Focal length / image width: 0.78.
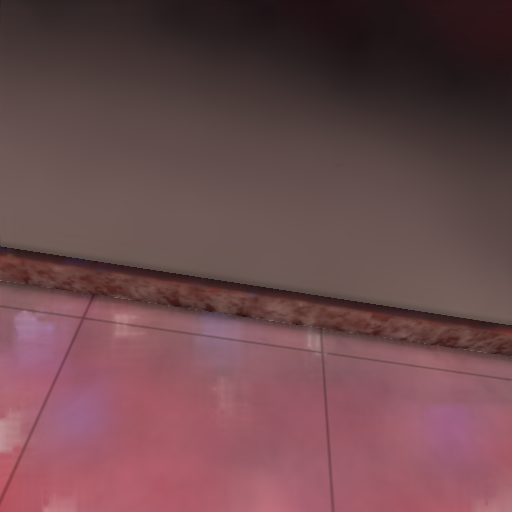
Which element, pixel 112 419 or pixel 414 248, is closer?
pixel 112 419

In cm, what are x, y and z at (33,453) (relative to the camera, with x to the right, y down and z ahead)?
(-42.0, 37.2, 76.1)

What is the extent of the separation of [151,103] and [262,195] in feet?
0.88

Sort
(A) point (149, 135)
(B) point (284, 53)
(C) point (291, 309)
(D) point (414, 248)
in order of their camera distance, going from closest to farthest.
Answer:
(B) point (284, 53) → (A) point (149, 135) → (D) point (414, 248) → (C) point (291, 309)

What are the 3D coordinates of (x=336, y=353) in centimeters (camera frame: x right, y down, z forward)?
(20.6, 24.9, 103.1)

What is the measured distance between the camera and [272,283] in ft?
3.30

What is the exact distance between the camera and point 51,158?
0.79 m

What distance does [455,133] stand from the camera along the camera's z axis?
2.312 feet

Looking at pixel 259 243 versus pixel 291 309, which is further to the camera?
pixel 291 309

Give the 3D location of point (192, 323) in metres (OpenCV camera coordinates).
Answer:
(-0.161, 0.171, 1.024)

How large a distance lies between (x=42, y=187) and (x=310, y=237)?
0.58 meters

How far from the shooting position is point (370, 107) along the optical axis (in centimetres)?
68.2

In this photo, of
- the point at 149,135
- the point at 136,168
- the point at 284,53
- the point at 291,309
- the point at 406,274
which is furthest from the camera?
the point at 291,309

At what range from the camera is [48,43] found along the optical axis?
2.102ft

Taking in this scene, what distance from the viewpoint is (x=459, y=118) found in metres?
0.69

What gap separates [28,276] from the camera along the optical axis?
99.5 cm

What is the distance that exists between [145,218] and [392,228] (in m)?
0.53

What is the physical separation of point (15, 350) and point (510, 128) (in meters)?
1.08

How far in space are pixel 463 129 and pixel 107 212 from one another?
2.348ft

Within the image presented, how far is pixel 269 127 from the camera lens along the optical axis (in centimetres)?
71.7

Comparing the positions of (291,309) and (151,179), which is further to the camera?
(291,309)

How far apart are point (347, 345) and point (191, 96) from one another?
71.6 cm

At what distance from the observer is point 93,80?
0.68 metres
